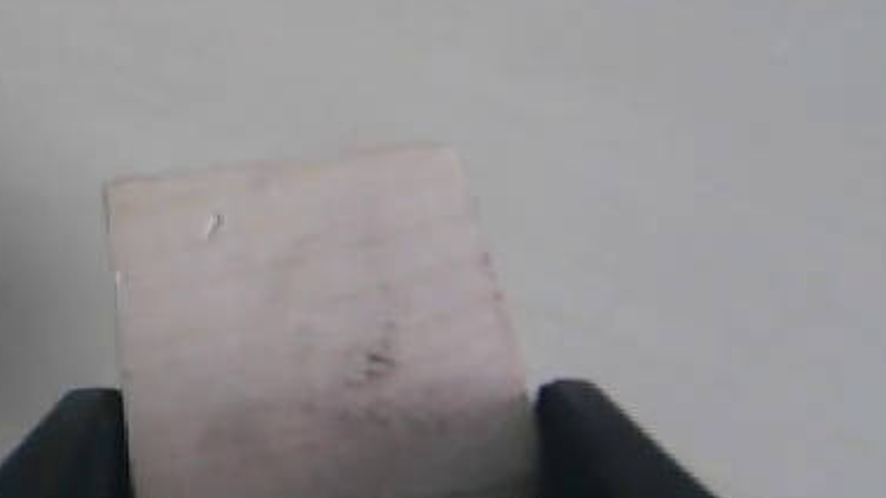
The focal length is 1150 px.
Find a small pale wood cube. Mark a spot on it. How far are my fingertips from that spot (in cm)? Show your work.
Where the fingertips would meet: at (331, 476), depth ≈ 12.0 cm
Small pale wood cube: at (328, 400), depth ≈ 11.2 cm
Forward = object depth - fingertip depth = 11.2 - 12.0 = -0.8 cm
Right of the fingertips ≈ 0.0 cm
Down from the fingertips ≈ -1.0 cm
Distance = √(forward² + right² + down²) = √((-0.8)² + 0.0² + (-1.0)²) = 1.3 cm
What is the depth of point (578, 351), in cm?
19.6
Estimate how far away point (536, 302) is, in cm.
19.9
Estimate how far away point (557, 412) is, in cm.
10.8
